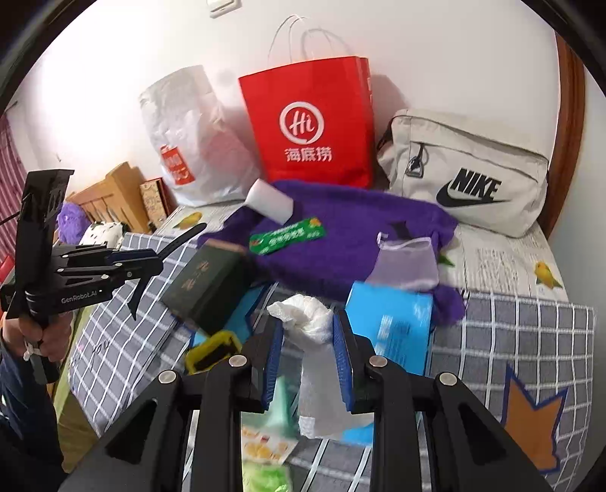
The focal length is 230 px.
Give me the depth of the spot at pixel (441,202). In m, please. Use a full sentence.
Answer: The spot at pixel (441,202) appears at a camera distance of 0.344 m.
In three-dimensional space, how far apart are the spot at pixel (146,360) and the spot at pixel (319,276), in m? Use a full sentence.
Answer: The vector from the spot at pixel (146,360) to the spot at pixel (319,276) has a length of 0.281 m.
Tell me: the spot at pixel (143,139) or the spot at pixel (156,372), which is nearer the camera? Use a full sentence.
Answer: Between the spot at pixel (143,139) and the spot at pixel (156,372), the one closer to the camera is the spot at pixel (156,372).
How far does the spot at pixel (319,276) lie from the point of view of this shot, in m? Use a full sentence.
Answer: Relative to the camera, the spot at pixel (319,276) sits at a depth of 0.278 m.
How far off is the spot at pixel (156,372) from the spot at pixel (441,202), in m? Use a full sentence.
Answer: The spot at pixel (441,202) and the spot at pixel (156,372) sit about 0.514 m from each other.
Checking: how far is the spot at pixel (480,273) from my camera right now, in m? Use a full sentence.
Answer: Relative to the camera, the spot at pixel (480,273) sits at a depth of 0.282 m.
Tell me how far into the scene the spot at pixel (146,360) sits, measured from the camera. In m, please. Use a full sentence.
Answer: The spot at pixel (146,360) lies at roughly 0.256 m from the camera.
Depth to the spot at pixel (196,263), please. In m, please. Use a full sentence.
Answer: The camera's distance to the spot at pixel (196,263) comes out to 0.295 m.
